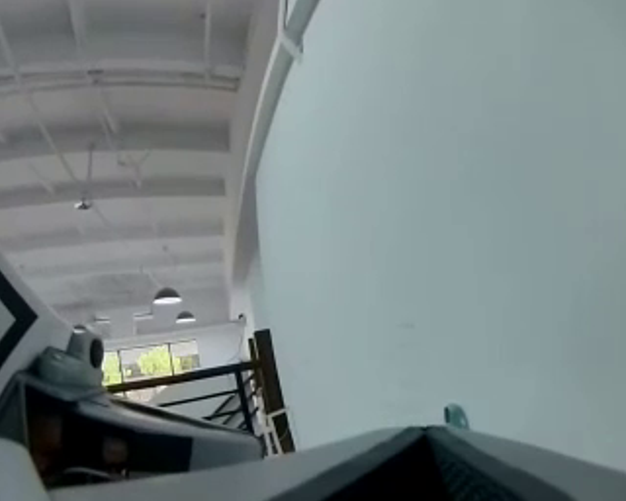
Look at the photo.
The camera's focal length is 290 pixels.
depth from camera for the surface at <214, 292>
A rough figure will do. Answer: 619 centimeters.
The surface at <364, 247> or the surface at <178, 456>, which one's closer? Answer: The surface at <178, 456>.
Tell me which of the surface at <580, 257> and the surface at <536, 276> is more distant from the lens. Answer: The surface at <536, 276>.
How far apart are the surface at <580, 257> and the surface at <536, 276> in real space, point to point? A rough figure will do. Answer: 4 centimeters.
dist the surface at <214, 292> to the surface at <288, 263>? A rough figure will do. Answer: 553 centimeters.
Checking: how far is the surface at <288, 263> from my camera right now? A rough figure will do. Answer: 106 centimeters.
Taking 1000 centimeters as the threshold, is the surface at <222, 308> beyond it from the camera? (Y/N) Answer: N.
